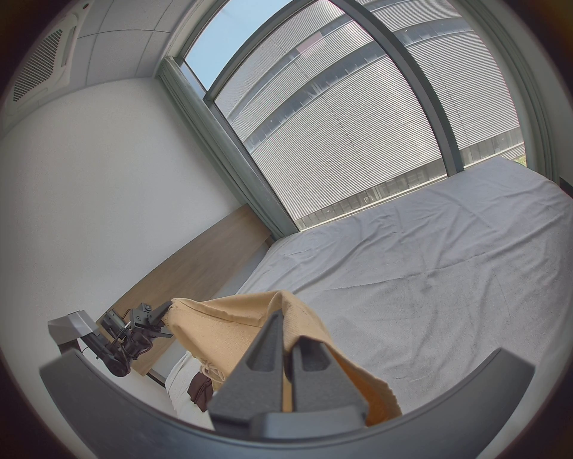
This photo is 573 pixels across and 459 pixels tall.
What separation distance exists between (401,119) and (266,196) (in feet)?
3.91

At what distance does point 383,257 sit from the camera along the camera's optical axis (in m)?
0.55

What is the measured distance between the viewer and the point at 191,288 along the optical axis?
868mm

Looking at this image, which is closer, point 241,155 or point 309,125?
point 309,125

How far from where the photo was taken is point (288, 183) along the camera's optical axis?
1.33 m

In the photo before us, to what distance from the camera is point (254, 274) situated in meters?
1.14

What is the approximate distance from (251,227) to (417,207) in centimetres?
126.1

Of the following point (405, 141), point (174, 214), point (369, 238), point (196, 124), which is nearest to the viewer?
point (369, 238)

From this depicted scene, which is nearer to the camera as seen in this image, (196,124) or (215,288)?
(215,288)

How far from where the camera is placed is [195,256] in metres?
0.96

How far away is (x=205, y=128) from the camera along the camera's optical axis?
115.2cm

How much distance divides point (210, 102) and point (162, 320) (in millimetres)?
1837

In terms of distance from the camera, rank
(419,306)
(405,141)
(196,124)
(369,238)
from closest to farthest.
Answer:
(419,306) < (369,238) < (405,141) < (196,124)

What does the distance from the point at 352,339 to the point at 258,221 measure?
1.28 metres

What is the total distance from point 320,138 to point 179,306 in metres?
1.23

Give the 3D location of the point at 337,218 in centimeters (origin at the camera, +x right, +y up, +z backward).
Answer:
(42.4, 9.7, -125.4)

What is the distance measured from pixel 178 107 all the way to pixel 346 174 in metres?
1.81

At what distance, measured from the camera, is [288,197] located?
1.39 m

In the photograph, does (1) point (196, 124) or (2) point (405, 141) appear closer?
(2) point (405, 141)

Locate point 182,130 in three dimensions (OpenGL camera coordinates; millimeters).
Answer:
(-1054, 1001, -1212)

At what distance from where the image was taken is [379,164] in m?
0.94

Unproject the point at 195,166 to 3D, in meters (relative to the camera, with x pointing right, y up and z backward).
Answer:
(-0.840, 0.588, -1.245)

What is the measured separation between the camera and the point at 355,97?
2.580 feet
